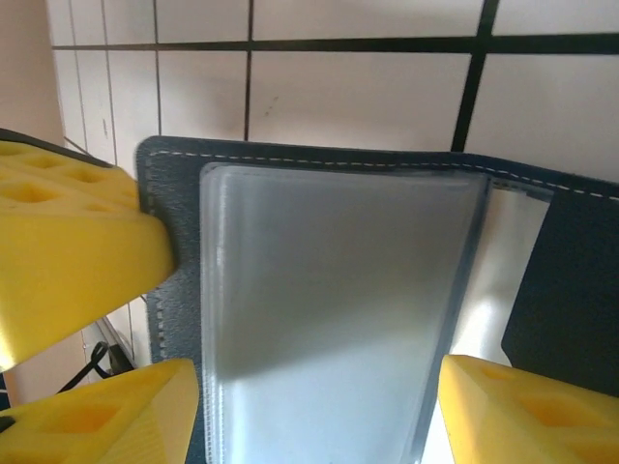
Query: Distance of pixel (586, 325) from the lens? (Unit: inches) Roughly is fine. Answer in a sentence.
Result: The camera is separated from pixel (586, 325) by 3 in.
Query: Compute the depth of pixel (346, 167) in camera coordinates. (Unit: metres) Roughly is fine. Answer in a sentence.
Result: The range from the camera to pixel (346, 167) is 0.08 m.
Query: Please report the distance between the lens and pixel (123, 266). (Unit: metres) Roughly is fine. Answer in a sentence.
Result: Pixel (123, 266) appears at a camera distance of 0.08 m.
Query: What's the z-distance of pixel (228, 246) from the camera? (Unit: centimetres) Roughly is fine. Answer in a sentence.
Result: The depth of pixel (228, 246) is 8 cm.
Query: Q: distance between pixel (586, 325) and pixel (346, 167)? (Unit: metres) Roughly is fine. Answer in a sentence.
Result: As the crow flies, pixel (586, 325) to pixel (346, 167) is 0.06 m.
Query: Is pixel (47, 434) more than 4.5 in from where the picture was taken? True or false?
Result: False
